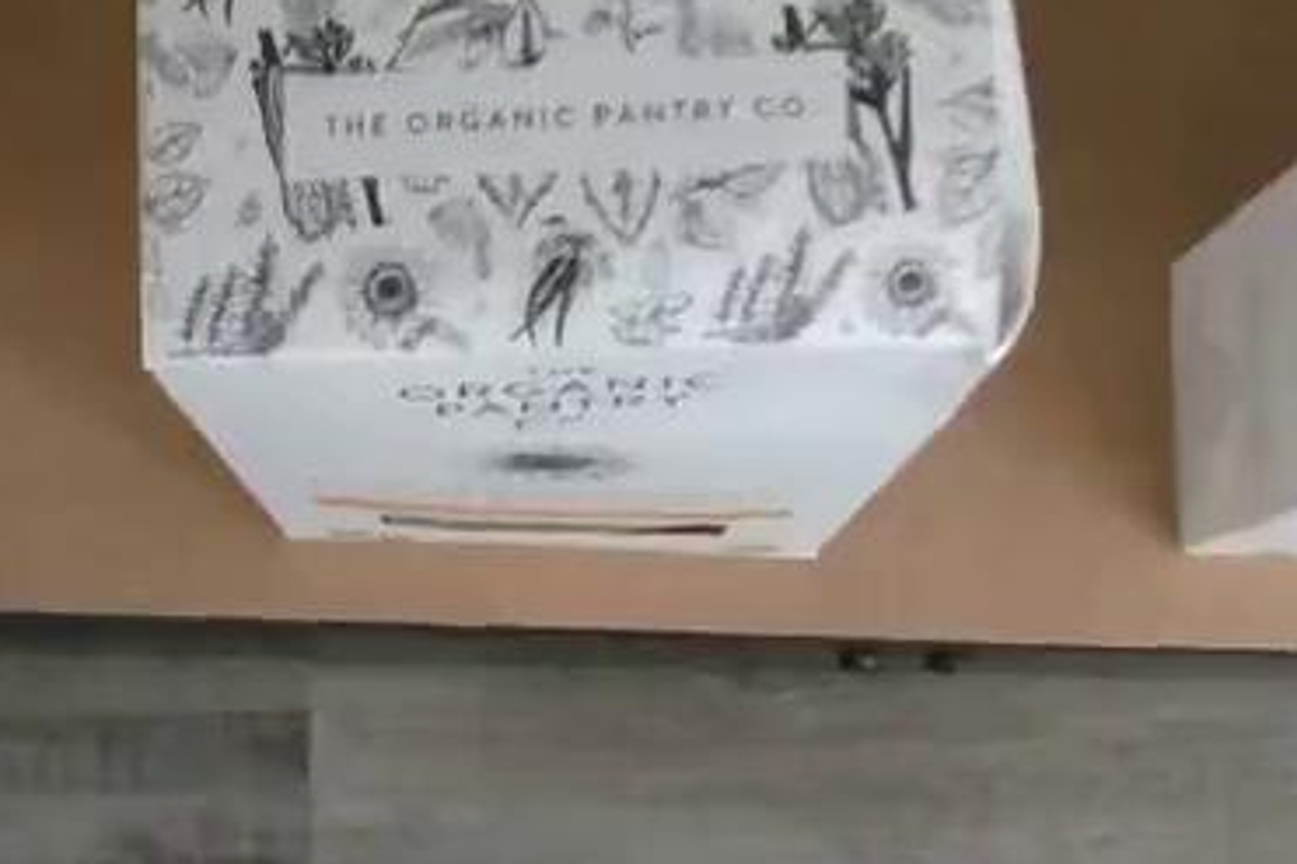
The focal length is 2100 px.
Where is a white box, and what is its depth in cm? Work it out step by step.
Location: (578, 246)
Opposite edges: (143, 239), (1035, 243)
Size in the image = sqrt((1035 - 143)^2 + (243 - 239)^2) = 892 px
Real size: about 12.2 cm
Distance = focal length * real size / size in the image = 2100 * 12.2 / 892 = 28.7 cm
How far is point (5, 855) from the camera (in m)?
0.543
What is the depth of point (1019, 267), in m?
0.286
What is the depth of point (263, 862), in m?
0.539
